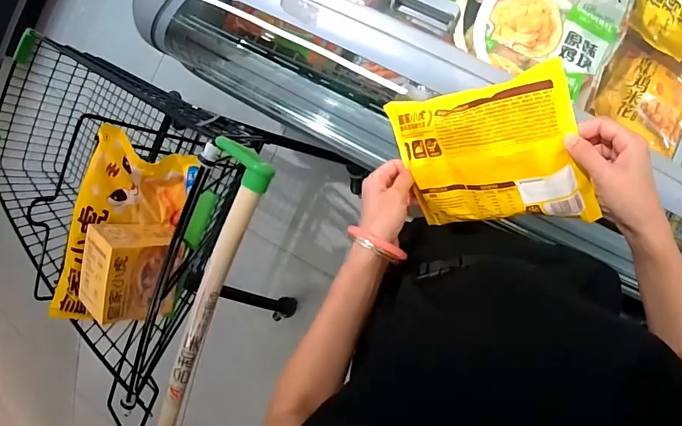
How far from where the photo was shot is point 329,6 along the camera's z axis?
0.541 m

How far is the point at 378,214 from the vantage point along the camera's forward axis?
1.594ft

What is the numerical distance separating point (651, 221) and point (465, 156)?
191 millimetres

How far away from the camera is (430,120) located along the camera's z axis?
46.2cm

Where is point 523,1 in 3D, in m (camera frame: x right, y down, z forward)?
(0.289, -0.355, 0.675)

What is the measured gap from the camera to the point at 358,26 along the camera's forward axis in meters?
0.538

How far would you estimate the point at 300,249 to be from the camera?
4.950 feet

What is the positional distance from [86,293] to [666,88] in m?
1.176

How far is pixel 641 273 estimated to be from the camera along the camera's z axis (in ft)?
1.136

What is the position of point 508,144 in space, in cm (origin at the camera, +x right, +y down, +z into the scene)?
(15.2, -6.2, 40.4)

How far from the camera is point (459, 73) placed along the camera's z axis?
500 millimetres

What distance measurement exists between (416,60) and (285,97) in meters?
0.300

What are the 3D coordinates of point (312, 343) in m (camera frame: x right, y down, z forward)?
(-0.033, 0.128, 0.452)

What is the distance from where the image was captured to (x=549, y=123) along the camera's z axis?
37.7 centimetres

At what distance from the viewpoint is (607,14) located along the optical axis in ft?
2.155
